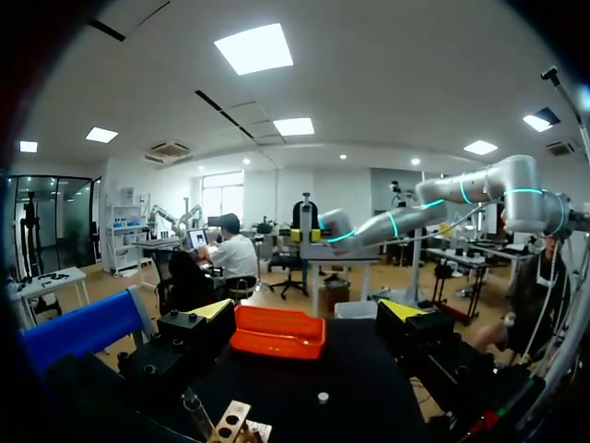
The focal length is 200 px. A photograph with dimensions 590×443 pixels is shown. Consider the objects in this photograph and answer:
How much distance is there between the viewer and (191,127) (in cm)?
247.8

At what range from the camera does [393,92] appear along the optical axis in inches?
67.94

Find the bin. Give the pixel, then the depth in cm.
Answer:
[276, 330], 59.9 cm

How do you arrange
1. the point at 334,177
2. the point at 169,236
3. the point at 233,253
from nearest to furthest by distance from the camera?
1. the point at 233,253
2. the point at 169,236
3. the point at 334,177

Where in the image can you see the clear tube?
(195, 413)

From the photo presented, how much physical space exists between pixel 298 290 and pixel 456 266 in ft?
11.225

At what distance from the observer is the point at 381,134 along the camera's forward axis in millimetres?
3039

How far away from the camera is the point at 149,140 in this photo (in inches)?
97.63

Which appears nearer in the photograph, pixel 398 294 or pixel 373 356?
pixel 373 356

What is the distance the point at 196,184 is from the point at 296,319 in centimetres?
649.5

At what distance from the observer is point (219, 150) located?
12.419ft

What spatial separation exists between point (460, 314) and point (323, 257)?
1.787 m

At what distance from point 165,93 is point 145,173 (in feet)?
10.678

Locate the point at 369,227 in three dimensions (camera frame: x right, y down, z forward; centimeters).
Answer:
(22.5, -1.2, 65.5)

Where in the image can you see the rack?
(232, 423)

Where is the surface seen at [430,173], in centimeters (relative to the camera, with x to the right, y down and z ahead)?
(383.4, -173.3, 490.7)

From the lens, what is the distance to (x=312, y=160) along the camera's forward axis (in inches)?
182.30

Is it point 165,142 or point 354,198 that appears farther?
point 354,198

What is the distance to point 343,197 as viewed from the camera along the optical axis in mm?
5229

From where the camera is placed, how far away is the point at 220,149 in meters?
3.703
